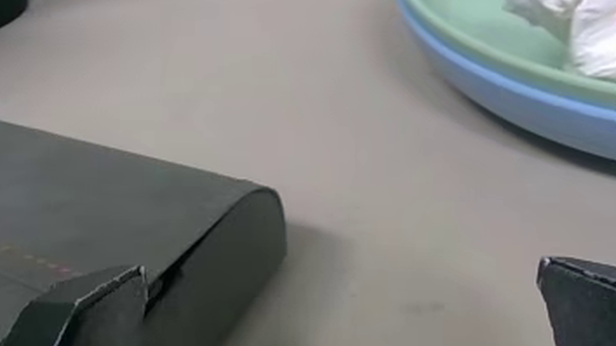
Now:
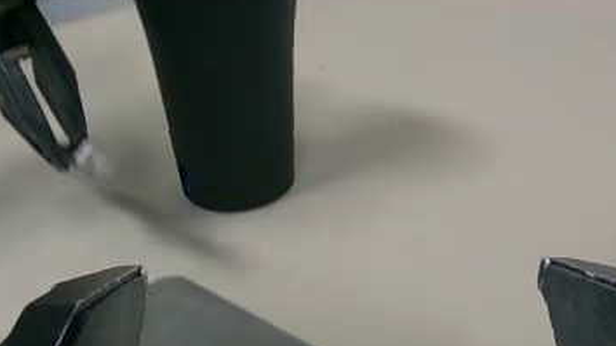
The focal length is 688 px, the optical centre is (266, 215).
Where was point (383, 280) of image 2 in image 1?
[114, 76]
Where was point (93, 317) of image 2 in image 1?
on the gripper
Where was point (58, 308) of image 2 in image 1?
on the gripper
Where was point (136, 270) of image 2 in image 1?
on the gripper
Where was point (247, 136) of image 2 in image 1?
out of view
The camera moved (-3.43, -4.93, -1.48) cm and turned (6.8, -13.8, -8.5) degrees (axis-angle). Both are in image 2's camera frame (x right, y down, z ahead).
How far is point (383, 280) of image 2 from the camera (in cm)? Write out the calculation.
In image 1: (114, 76)
Lens distortion: small
Corrected for the turn = (114, 76) rotated by (-6.8, 13.8, 8.5) degrees = (298, 153)
Parallax in y = 153 − 280 = -127 px
Pixels from centre = 153 − 215 = -62 px
Depth = (focal length × move down − pixels from centre × move ahead) ÷ parallax = (688 × (-4.93) − (-62) × (-1.48)) ÷ (-127) = (-3391.84 − 91.76) ÷ (-127) = -3483.6 ÷ (-127) = 27.4 cm
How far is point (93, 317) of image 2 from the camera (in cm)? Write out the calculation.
In image 1: it moves with the camera, so can't triangulate
Depth ≈ 7.9 cm
